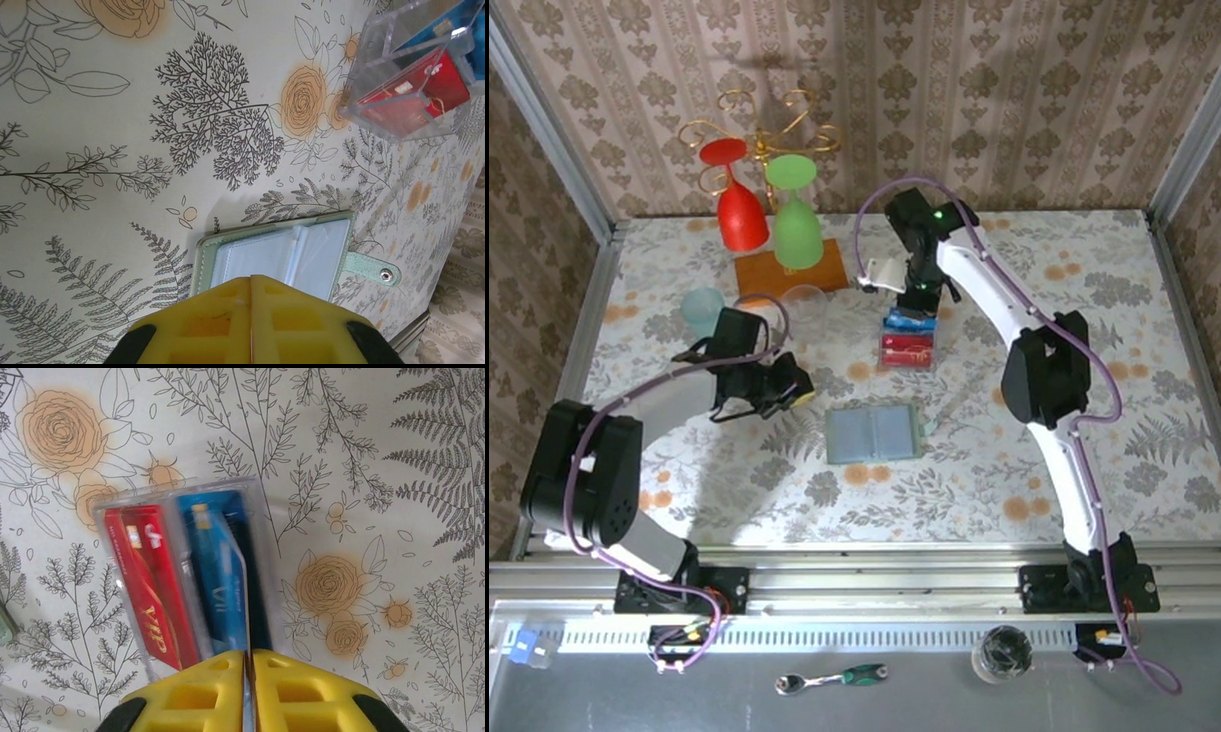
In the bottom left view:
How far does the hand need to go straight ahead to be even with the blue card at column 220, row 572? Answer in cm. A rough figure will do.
3 cm forward.
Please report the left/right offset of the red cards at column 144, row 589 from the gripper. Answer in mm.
From here, 50 mm left.
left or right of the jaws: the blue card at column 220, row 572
I'd say left.
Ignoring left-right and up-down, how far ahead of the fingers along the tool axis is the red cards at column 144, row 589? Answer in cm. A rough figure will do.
About 5 cm along the axis.
